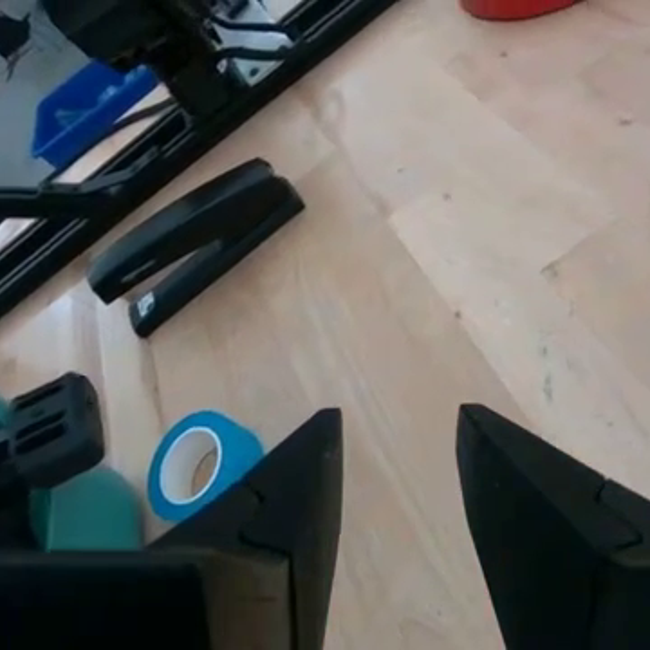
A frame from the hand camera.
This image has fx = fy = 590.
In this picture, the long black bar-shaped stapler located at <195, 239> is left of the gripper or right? Left
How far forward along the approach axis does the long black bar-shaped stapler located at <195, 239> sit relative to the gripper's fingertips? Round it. 12 in
